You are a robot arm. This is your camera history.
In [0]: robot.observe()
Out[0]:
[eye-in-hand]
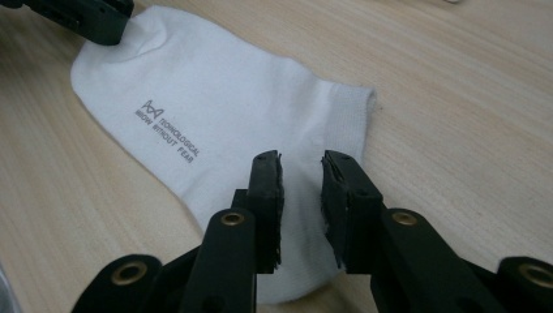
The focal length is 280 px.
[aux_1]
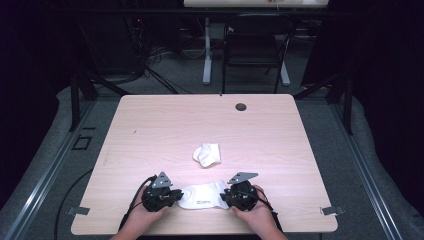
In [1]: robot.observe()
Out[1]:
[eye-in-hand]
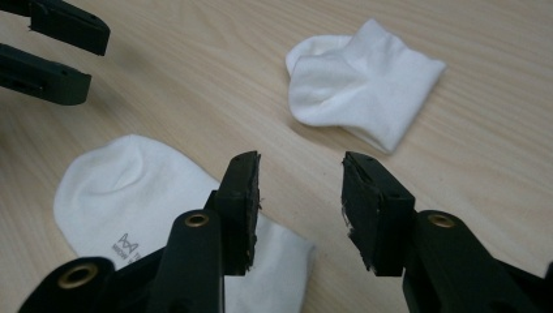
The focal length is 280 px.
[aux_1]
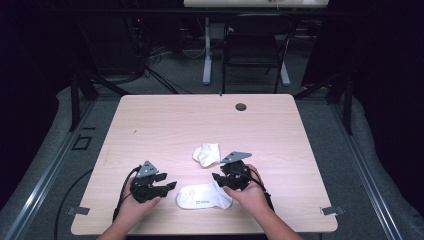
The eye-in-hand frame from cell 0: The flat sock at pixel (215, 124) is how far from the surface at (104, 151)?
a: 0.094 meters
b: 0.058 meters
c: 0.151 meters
b: 0.058 meters
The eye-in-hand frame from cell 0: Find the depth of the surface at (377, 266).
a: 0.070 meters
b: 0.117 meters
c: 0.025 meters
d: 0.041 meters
a: 0.070 meters
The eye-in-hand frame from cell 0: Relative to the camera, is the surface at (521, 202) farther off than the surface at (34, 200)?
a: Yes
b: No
b: No
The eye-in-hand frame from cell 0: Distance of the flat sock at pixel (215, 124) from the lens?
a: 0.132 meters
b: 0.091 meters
a: 0.132 meters
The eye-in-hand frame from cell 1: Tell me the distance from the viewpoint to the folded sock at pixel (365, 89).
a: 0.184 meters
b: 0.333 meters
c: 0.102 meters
a: 0.184 meters
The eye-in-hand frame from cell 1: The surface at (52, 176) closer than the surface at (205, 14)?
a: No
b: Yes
b: Yes
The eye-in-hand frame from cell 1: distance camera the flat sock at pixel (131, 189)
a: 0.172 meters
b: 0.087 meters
a: 0.172 meters
